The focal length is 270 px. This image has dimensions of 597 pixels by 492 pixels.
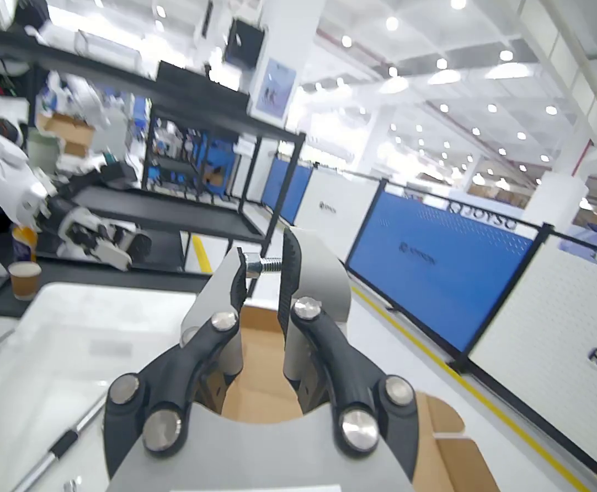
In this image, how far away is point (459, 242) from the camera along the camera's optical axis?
2.184 metres

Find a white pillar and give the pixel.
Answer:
(292, 27)

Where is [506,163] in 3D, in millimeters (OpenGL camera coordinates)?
(3969, 1559, -5196)

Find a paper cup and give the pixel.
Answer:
[25,279]

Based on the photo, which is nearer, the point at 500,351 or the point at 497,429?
the point at 497,429

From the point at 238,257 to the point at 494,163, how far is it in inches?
261.83

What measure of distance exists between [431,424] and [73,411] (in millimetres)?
496

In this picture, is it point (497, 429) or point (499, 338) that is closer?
point (497, 429)

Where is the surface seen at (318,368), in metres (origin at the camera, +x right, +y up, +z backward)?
(0.005, -0.035, -0.076)

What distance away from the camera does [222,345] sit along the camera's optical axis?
0.251 ft

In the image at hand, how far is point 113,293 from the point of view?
0.555 m

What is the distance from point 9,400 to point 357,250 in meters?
3.089

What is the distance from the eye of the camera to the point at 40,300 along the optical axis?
465 mm

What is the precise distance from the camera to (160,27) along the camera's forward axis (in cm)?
435.5

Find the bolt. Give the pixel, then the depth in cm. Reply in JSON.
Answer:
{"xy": [261, 264], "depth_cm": 11.9}

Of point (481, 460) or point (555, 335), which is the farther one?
point (555, 335)

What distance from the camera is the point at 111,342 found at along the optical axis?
43.5 cm

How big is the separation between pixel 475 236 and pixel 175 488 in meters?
2.449

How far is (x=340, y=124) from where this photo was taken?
543.8cm

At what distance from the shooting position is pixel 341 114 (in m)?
5.377
